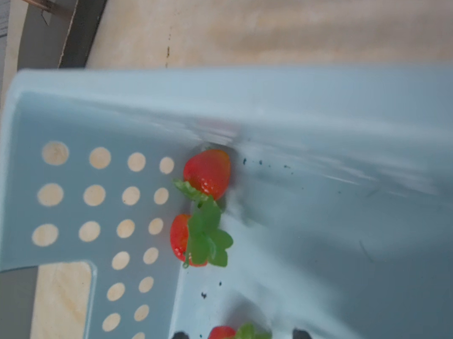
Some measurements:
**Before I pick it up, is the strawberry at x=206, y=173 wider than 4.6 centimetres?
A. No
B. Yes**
A

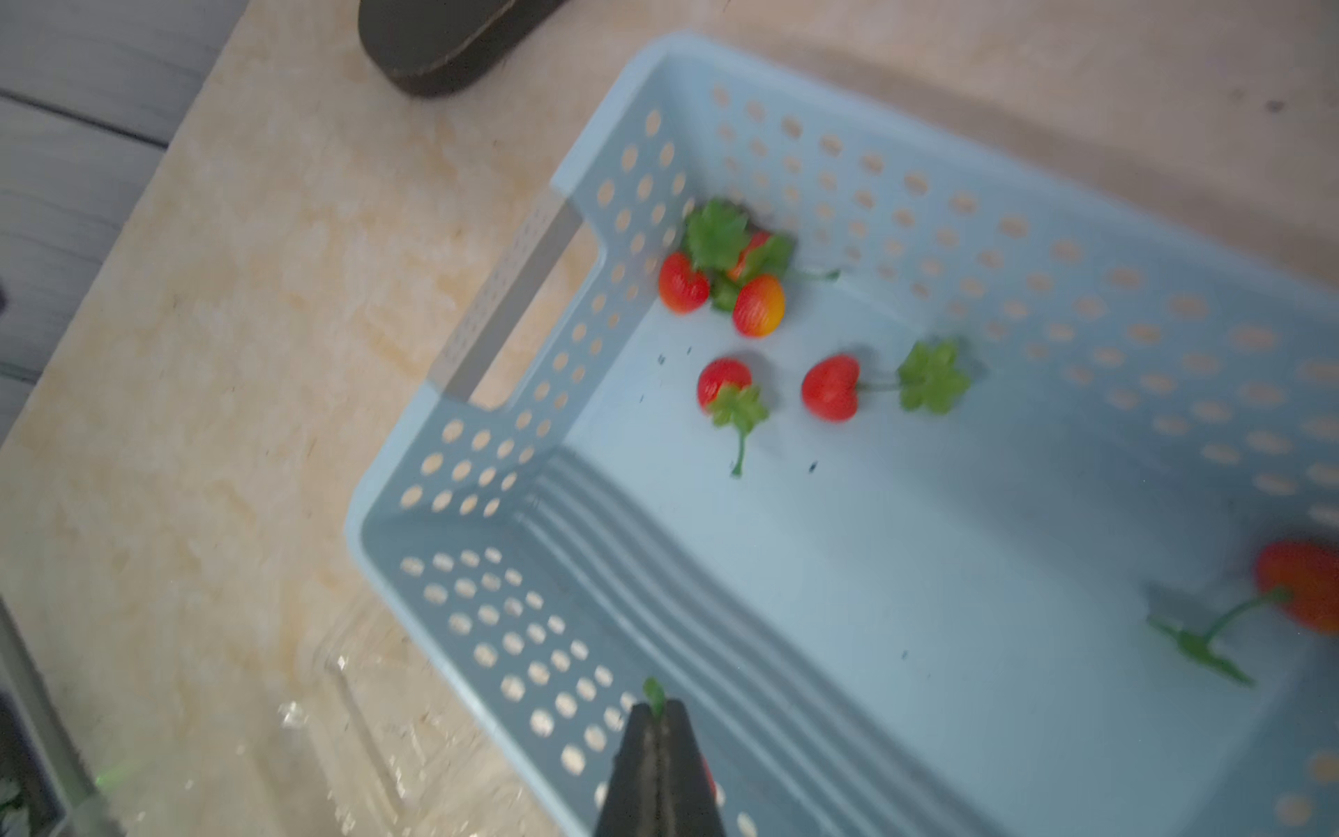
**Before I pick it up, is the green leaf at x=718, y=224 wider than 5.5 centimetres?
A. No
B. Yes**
A

